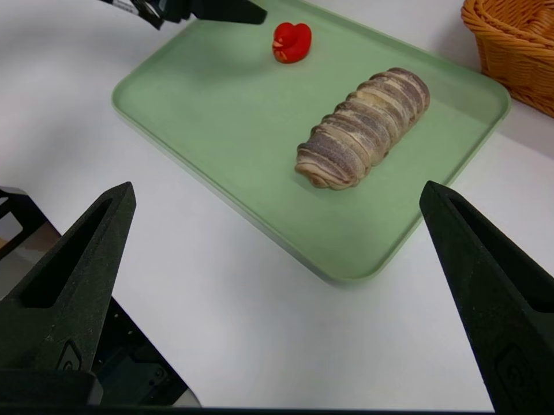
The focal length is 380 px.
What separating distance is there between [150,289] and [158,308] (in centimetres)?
2.1

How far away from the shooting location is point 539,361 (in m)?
0.070

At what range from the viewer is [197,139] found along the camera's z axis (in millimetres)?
415

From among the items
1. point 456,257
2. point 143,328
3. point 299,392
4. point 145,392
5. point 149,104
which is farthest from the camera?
point 149,104

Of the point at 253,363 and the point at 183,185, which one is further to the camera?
the point at 183,185

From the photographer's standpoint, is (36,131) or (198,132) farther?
(36,131)

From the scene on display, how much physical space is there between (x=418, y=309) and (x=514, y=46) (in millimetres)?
228

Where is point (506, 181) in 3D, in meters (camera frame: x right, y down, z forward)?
(0.207, -0.024, 0.358)

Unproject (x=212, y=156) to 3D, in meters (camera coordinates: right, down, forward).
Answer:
(-0.071, -0.055, 0.403)

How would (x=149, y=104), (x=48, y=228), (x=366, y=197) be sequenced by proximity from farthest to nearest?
(x=48, y=228) > (x=149, y=104) > (x=366, y=197)

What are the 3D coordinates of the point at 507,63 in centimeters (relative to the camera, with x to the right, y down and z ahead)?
(21.0, -13.2, 36.1)

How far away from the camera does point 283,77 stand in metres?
0.443

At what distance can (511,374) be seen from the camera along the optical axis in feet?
0.256

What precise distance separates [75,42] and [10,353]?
1.939ft

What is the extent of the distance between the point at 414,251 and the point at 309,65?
247 mm

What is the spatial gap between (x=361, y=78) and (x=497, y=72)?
0.423ft

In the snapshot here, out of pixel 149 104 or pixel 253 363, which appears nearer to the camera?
pixel 253 363

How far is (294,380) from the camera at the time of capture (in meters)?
0.299

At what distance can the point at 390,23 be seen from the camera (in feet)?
1.533

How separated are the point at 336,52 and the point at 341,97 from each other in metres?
0.071

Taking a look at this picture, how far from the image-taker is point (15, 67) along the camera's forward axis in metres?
0.514

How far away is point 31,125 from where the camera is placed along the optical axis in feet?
1.502

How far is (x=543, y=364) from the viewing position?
0.228 ft
